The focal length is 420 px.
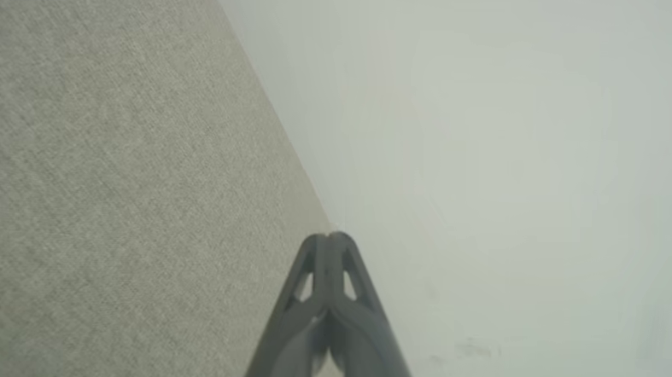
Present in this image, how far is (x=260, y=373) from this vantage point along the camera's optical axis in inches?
2.60

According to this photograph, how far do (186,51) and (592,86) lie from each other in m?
0.530

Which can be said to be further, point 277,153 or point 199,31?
point 277,153

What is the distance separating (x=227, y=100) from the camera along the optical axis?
0.995 feet

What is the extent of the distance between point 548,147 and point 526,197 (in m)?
0.089

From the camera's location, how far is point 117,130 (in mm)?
200

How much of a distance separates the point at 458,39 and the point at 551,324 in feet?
1.975

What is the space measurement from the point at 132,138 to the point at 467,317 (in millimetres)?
773

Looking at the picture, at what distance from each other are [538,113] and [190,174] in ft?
1.697

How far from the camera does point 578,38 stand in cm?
53.1

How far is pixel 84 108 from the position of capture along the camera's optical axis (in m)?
0.186

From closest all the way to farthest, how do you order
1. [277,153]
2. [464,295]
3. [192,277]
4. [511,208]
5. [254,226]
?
[192,277], [254,226], [277,153], [511,208], [464,295]

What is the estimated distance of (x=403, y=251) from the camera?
74.8 centimetres

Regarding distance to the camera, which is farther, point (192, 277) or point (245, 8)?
point (245, 8)

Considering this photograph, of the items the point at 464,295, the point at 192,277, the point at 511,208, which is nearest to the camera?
the point at 192,277

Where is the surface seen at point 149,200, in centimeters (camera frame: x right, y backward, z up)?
(-9.1, -20.6, -0.6)

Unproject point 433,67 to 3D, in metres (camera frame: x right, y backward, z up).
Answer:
(0.132, -0.572, 0.163)

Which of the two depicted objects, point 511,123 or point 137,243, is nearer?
point 137,243

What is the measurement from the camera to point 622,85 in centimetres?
55.4

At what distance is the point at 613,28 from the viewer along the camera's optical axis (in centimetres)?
52.0

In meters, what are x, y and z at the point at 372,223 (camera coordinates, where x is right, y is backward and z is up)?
(0.065, -0.722, -0.061)

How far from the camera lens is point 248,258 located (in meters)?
0.268

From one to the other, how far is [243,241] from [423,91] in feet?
1.339
